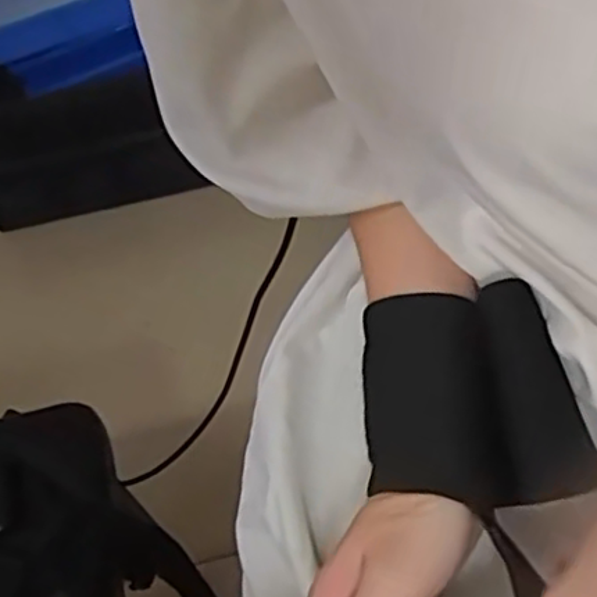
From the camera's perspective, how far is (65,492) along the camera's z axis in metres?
0.64

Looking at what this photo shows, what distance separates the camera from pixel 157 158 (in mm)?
1508

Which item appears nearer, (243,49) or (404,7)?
(404,7)

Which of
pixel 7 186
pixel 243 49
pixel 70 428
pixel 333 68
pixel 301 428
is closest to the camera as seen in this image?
pixel 333 68

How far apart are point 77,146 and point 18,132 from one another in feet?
0.33

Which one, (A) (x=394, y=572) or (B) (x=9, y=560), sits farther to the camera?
(B) (x=9, y=560)

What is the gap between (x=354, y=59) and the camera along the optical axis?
0.27m

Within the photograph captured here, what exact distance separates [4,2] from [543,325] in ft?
4.59

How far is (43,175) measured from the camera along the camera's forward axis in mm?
1440

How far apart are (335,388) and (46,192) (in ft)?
3.82

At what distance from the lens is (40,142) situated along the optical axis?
141.6cm

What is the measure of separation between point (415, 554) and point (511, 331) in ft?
0.30

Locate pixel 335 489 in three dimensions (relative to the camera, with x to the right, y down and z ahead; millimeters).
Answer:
(18, 91, 391)

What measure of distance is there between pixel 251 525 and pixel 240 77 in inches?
8.44

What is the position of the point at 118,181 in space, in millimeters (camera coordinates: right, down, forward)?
(-318, -209, 1503)

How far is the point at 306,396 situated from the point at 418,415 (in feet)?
0.28

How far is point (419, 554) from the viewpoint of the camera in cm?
29.2

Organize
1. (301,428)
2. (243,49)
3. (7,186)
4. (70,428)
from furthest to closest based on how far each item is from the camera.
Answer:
1. (7,186)
2. (70,428)
3. (301,428)
4. (243,49)

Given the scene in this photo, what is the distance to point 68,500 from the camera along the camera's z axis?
2.081ft

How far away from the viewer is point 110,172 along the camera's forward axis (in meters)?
1.49

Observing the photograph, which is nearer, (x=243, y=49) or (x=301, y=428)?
(x=243, y=49)

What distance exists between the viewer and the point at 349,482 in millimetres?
393

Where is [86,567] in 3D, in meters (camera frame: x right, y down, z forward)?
(-0.157, 0.200, 0.623)
